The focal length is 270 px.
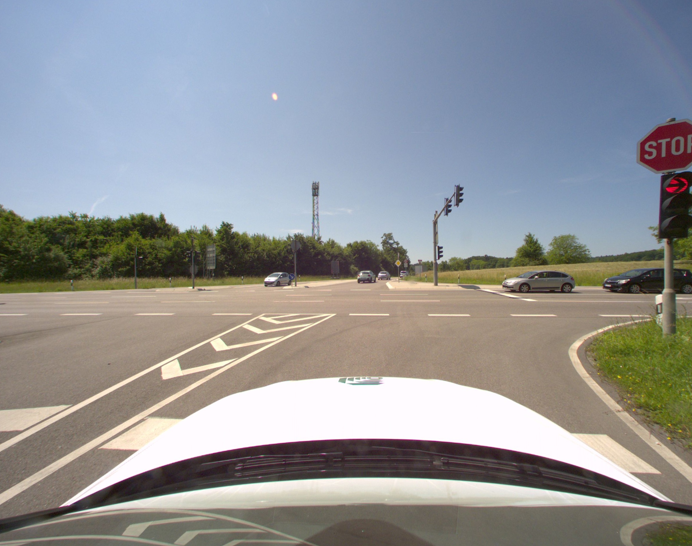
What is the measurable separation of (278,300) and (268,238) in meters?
51.0

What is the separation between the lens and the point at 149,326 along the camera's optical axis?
853 cm

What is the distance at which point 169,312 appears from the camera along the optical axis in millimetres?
11585

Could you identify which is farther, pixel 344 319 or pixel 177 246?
pixel 177 246

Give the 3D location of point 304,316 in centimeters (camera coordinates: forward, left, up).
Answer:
(989, 148, -155)

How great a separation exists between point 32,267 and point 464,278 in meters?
56.2

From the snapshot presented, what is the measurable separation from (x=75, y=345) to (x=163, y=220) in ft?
182

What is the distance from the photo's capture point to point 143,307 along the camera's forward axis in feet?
43.8

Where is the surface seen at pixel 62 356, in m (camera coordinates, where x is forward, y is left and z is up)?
(5.47, 5.44, -1.59)

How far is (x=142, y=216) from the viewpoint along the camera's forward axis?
1979 inches

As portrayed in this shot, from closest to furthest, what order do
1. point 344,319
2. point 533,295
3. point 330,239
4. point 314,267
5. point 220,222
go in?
1. point 344,319
2. point 533,295
3. point 220,222
4. point 314,267
5. point 330,239

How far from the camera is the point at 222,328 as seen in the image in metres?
7.95

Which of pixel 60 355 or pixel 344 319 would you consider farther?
pixel 344 319

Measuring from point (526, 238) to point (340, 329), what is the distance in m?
85.3

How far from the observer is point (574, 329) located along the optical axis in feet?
22.9

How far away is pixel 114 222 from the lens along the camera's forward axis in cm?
4941

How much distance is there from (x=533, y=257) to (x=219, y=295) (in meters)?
80.2

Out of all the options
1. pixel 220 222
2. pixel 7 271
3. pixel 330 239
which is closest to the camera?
pixel 7 271

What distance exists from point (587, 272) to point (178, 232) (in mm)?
62599

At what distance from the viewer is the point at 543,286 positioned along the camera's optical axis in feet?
56.4

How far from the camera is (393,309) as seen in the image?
11.2m

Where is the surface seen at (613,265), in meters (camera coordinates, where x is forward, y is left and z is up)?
(35.27, -36.35, 1.00)

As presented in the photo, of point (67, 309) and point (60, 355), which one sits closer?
point (60, 355)
